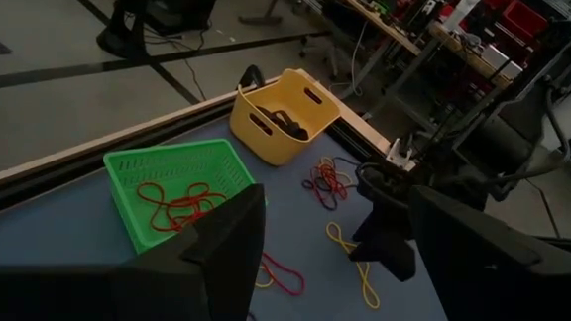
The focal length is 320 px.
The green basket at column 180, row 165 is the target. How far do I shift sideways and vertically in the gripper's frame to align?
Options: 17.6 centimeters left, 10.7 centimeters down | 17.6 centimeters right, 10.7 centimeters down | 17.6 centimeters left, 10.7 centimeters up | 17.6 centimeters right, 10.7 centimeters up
17.6 centimeters left, 10.7 centimeters down

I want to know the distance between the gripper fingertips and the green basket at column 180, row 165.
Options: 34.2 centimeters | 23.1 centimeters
34.2 centimeters

